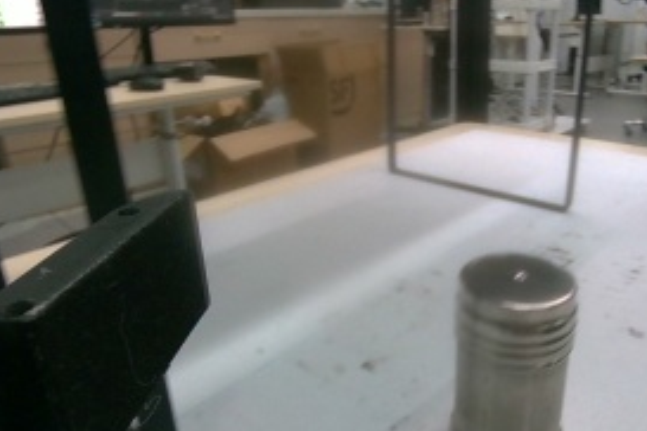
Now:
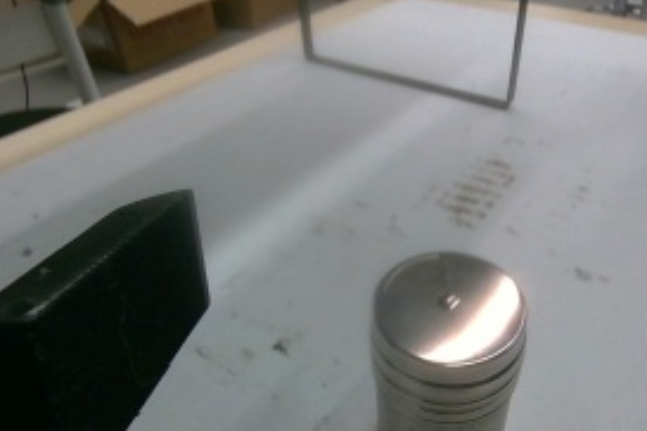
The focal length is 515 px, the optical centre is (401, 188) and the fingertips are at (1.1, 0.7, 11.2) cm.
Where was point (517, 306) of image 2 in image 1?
[569, 285]
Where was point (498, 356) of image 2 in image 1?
[555, 307]
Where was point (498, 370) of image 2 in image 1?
[555, 324]
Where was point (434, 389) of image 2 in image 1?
[506, 333]
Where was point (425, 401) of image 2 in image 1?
[498, 345]
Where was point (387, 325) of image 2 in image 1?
[473, 284]
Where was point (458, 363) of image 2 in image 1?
[524, 306]
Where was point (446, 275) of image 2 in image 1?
[515, 262]
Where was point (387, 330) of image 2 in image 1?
[473, 286]
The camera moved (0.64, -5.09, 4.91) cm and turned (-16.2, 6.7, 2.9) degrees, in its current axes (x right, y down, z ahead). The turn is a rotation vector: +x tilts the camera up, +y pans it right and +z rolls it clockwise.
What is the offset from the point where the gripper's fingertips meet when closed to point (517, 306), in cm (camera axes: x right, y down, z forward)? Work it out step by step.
Same point in image 1: (569, 285)
Lens distortion: small
Without the rotation = (569, 285) rotated by (16.2, -6.7, -2.9) degrees = (504, 131)
Disparity in y = 131 - 306 = -175 px
Pixels from centre = 131 - 188 = -57 px
Depth = (focal length * move down - pixels from centre * move ahead) / disparity = (515 * (-5.09) - (-57) * 4.91) / (-175) = (-2621.35 - (-279.87)) / (-175) = -2341.48 / (-175) = 13.4 cm
Right of the camera = (x - centre x) * depth / focal length = (517 - 401) * 13.4 / 515 = 3.0 cm
Down from the camera = (y - centre y) * depth / focal length = (306 - 188) * 13.4 / 515 = 3.1 cm
Offset = (right, down, depth) - fingertips = (3.0, 3.1, 13.4) - (1.1, 0.7, 11.2) = (1.9, 2.4, 2.2) cm
Would the fingertips close on that exact spot? no
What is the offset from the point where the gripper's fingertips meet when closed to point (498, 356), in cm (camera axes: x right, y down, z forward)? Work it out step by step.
Same point in image 1: (555, 307)
Lens distortion: small
Without the rotation = (555, 307) rotated by (16.2, -6.7, -2.9) degrees = (490, 152)
Disparity in y = 152 - 356 = -204 px
Pixels from centre = 152 - 188 = -36 px
Depth = (focal length * move down - pixels from centre * move ahead) / disparity = (515 * (-5.09) - (-36) * 4.91) / (-204) = (-2621.35 - (-176.76)) / (-204) = -2444.59 / (-204) = 12.0 cm
Right of the camera = (x - centre x) * depth / focal length = (498 - 401) * 12.0 / 515 = 2.3 cm
Down from the camera = (y - centre y) * depth / focal length = (356 - 188) * 12.0 / 515 = 3.9 cm
Offset = (right, down, depth) - fingertips = (2.3, 3.9, 12.0) - (1.1, 0.7, 11.2) = (1.2, 3.2, 0.8) cm
Would the fingertips close on that exact spot? no
